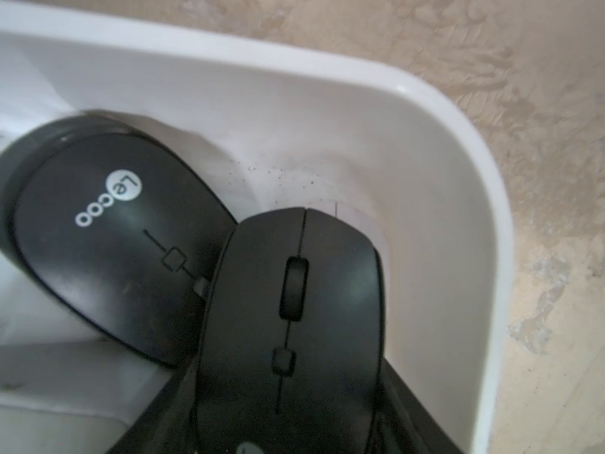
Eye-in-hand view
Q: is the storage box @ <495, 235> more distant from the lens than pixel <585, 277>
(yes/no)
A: No
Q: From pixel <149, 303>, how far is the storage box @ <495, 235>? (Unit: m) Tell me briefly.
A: Approximately 0.11 m.
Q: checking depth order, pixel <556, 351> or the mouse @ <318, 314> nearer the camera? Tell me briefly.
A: The closer one is the mouse @ <318, 314>.
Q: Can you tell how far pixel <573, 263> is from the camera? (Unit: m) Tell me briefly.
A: 0.17 m.
